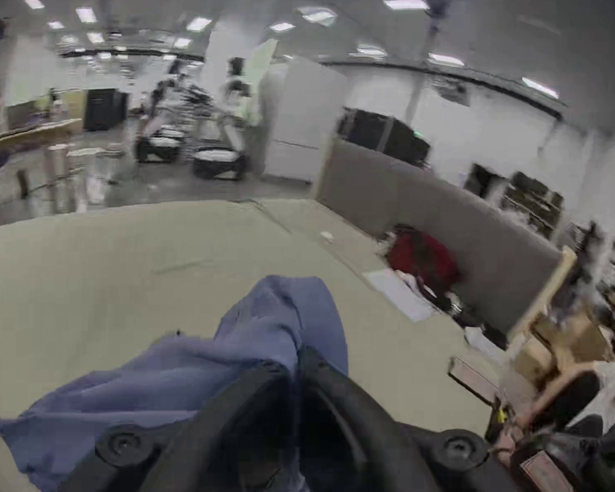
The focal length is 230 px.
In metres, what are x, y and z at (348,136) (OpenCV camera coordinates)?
(0.808, -2.081, 4.146)

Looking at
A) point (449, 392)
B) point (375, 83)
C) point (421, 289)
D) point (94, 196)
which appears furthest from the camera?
point (375, 83)

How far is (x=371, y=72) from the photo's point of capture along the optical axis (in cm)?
588.1

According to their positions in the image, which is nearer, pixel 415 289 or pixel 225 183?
pixel 415 289

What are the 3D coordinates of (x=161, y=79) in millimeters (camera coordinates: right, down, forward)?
(-1902, -2272, 2215)

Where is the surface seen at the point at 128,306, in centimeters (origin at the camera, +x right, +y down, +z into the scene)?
(-34.9, 11.8, 36.0)

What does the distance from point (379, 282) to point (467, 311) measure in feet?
1.032

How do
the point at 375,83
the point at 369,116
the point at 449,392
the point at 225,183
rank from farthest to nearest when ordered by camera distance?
the point at 375,83 → the point at 369,116 → the point at 225,183 → the point at 449,392

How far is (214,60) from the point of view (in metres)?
3.904

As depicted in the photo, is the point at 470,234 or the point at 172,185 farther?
the point at 172,185

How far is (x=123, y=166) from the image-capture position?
2.395 metres

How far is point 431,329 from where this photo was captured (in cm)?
56.1

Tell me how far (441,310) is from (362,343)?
1.149 ft

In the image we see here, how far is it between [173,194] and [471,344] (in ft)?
7.953

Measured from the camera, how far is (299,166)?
3258mm

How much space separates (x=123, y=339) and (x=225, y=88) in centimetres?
273.7

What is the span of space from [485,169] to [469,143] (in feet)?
2.366

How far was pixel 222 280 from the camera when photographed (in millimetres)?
523

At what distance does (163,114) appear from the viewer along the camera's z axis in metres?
2.530

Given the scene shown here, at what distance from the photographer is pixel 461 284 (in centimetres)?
71.3

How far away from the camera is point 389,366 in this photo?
426 mm

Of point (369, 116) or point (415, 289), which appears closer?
point (415, 289)

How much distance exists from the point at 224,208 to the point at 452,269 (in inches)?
33.75
